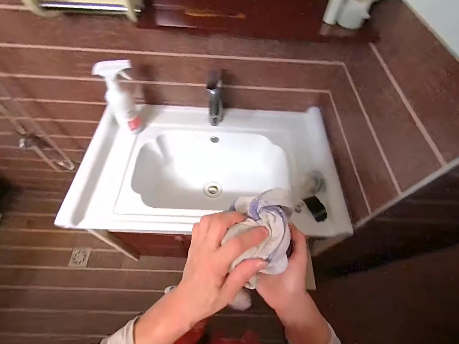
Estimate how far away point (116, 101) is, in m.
0.62
